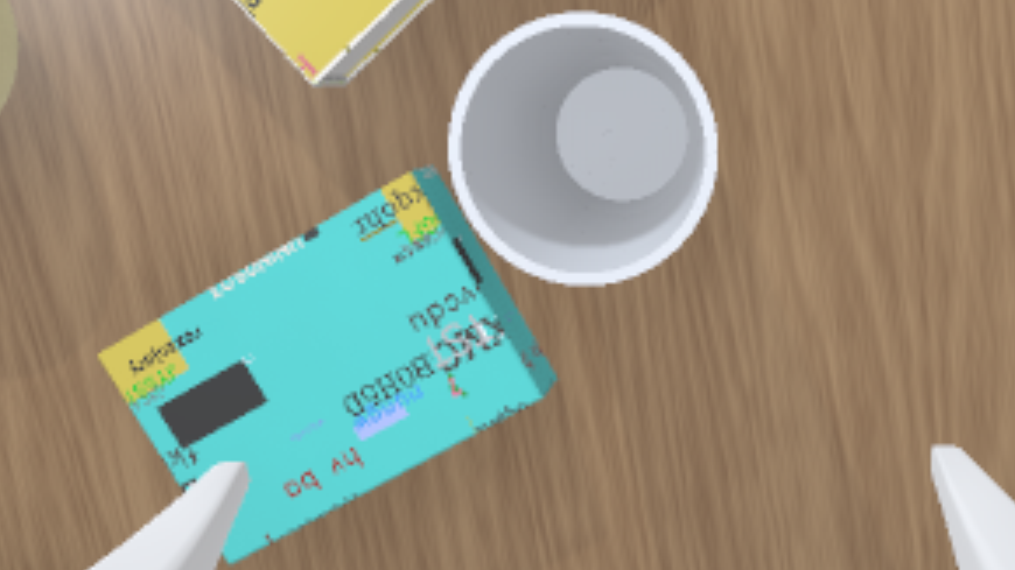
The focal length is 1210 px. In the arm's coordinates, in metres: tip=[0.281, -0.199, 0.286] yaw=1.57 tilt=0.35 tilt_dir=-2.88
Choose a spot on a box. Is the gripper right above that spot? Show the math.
Box: at (334, 361)
Where the gripper would land: (704, 221)
Offset right in the image ≈ -0.110 m
Offset up in the image ≈ -0.038 m
Image right, in the arm's axes = (cos(yaw), sin(yaw)) = (cos(1.57), sin(1.57)) = (0.001, 1.000)
Image up, in the arm's axes = (-sin(yaw), cos(yaw)) = (-1.000, 0.001)
Move = offset right × image right + offset up × image up = -0.110 × (0.001, 1.000) + (-0.038) × (-1.000, 0.001) = (0.038, -0.110) m
New position = tip + move = (0.281, -0.199) + (0.038, -0.110) = (0.319, -0.309) m
Length of the move = √(0.038² + (-0.110)²) = 0.116 m
Lined up (within 0.02 m)? 0.116 ≥ 0.02, so no
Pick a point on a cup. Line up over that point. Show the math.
Cup: at (582, 148)
Where the gripper would land: (704, 221)
Offset right in the image ≈ -0.037 m
Offset up in the image ≈ 0.023 m
Image right, in the arm's axes = (cos(yaw), sin(yaw)) = (cos(1.57), sin(1.57)) = (0.001, 1.000)
Image up, in the arm's axes = (-sin(yaw), cos(yaw)) = (-1.000, 0.001)
Move = offset right × image right + offset up × image up = -0.037 × (0.001, 1.000) + 0.023 × (-1.000, 0.001) = (-0.023, -0.037) m
New position = tip + move = (0.281, -0.199) + (-0.023, -0.037) = (0.258, -0.236) m
Length of the move = √((-0.023)² + (-0.037)²) = 0.044 m
Lined up before moving (within 0.02 m)? 0.044 ≥ 0.02, so no
